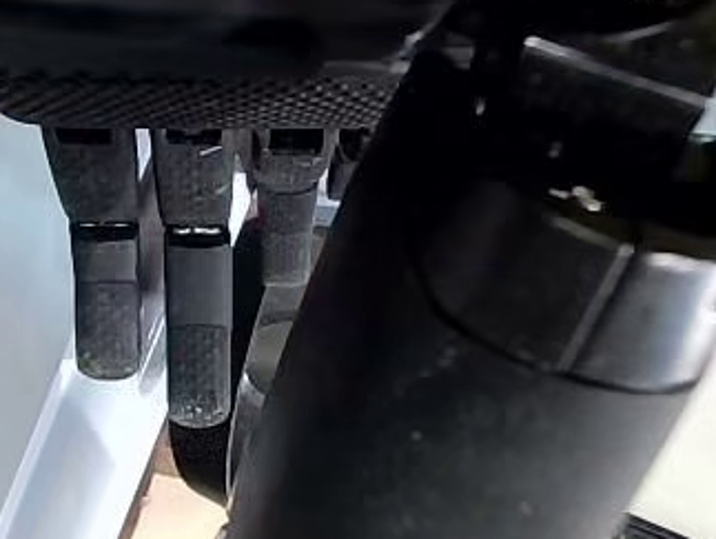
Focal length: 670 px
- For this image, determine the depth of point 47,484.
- Roughly 7 inches.
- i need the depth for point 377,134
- Roughly 3 inches.
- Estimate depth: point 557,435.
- Roughly 3 inches.
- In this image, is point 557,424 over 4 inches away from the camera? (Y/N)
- N.
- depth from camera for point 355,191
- Roughly 3 inches.
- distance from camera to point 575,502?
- Roughly 3 inches.
